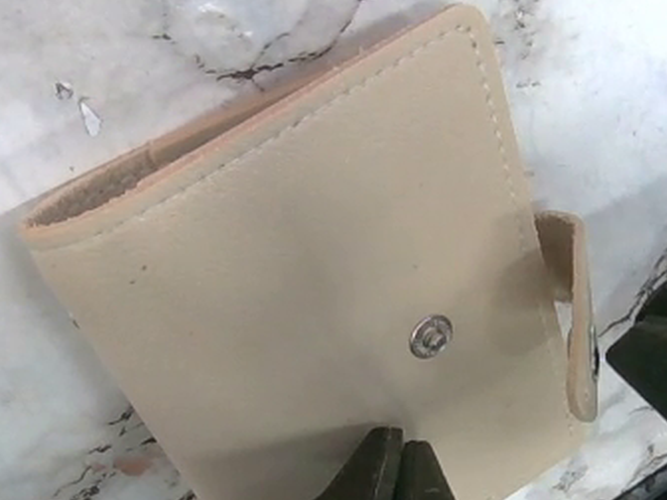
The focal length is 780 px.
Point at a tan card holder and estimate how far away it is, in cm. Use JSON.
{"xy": [318, 264], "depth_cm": 12.2}
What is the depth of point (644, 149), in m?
0.171
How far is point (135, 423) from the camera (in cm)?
13.5
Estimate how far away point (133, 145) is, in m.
0.114
